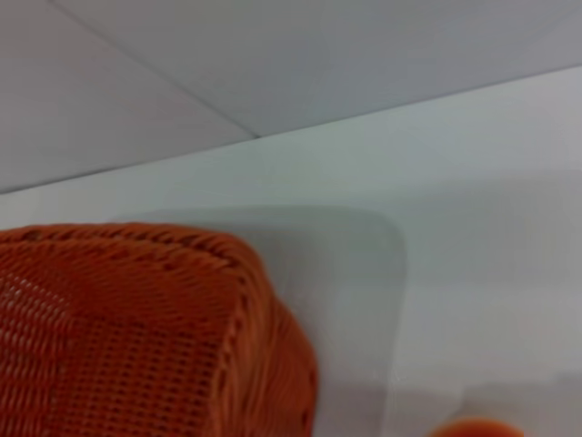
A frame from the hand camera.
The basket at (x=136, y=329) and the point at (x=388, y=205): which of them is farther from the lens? The basket at (x=136, y=329) is deeper.
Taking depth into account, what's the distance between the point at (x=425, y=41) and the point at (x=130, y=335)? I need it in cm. It's about 25.9 centimetres.
